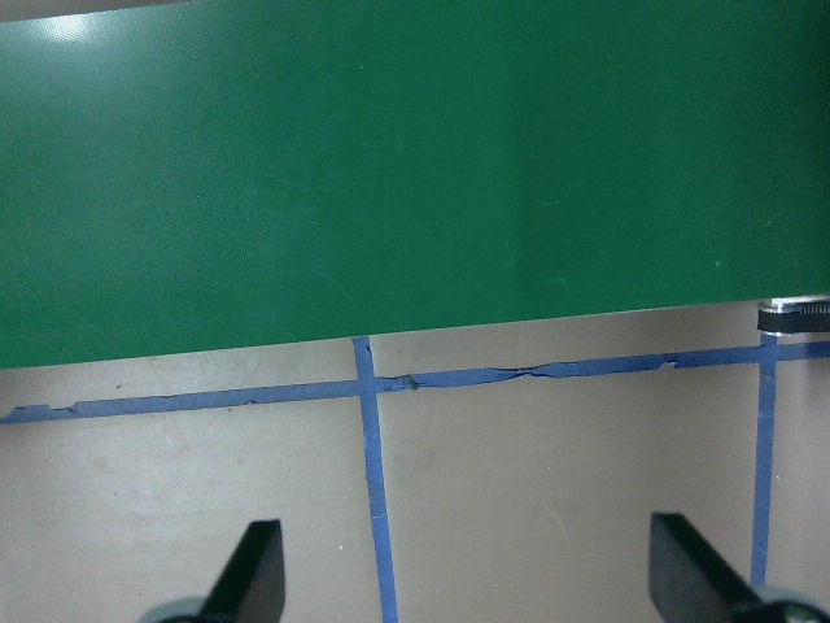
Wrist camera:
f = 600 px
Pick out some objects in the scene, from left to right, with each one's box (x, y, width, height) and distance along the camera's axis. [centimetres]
green board: [0, 0, 830, 367]; 26.5 cm
black metallic object: [757, 296, 73, 39]; 30.2 cm

